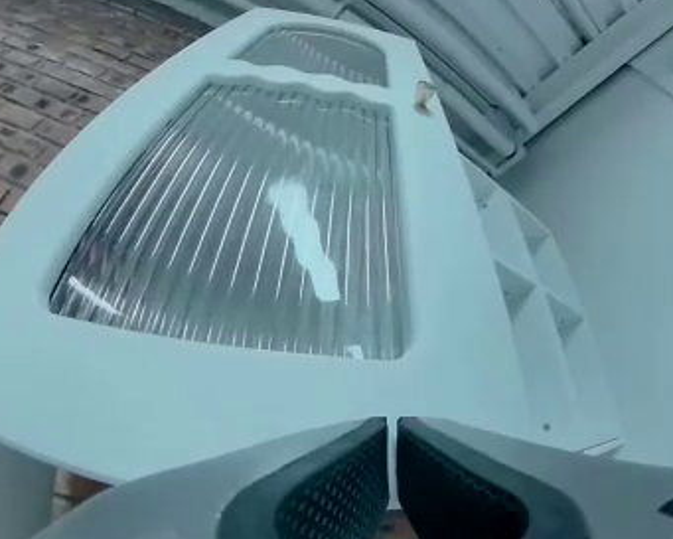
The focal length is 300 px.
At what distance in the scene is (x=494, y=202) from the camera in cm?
70.3

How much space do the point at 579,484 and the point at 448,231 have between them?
5.85 inches

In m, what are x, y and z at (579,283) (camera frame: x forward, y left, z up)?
(0.933, -0.941, -0.053)

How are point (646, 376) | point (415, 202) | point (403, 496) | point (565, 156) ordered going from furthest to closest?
1. point (565, 156)
2. point (646, 376)
3. point (415, 202)
4. point (403, 496)

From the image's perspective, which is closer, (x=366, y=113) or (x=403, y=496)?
(x=403, y=496)

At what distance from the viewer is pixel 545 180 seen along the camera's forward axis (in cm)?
122.2

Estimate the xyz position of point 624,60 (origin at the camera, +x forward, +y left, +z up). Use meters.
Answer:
(0.870, -1.367, 1.062)

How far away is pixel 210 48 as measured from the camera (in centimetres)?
27.1

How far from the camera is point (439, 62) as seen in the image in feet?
3.245

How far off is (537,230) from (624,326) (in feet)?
1.583

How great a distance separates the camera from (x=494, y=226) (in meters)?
0.674

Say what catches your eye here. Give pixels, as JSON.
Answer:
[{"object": "door", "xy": [241, 226]}]

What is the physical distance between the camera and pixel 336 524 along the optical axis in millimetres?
71

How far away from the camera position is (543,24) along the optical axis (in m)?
1.022

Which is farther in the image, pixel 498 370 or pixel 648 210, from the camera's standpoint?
pixel 648 210

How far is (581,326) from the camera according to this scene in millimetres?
621

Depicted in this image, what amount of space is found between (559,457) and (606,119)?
5.552 feet

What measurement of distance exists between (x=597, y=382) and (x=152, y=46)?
1.526m
